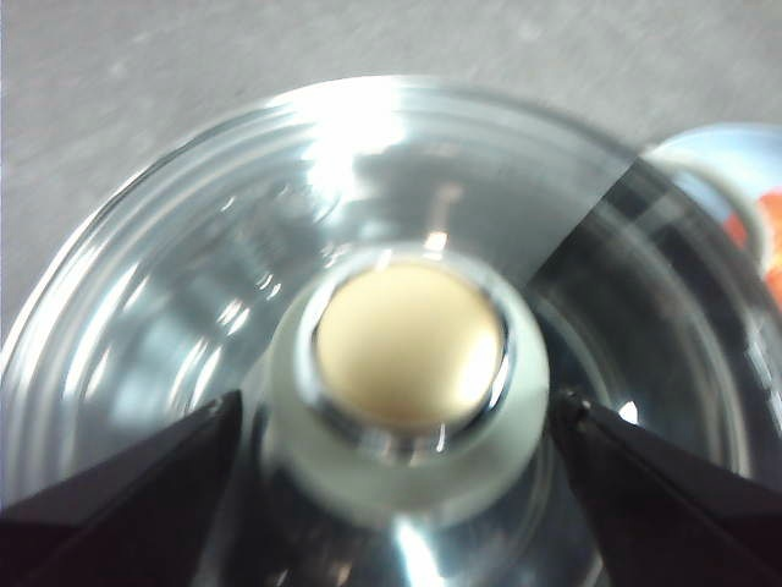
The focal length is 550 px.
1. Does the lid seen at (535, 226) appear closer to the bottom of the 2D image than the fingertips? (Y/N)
N
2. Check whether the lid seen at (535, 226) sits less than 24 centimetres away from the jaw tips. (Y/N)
Y
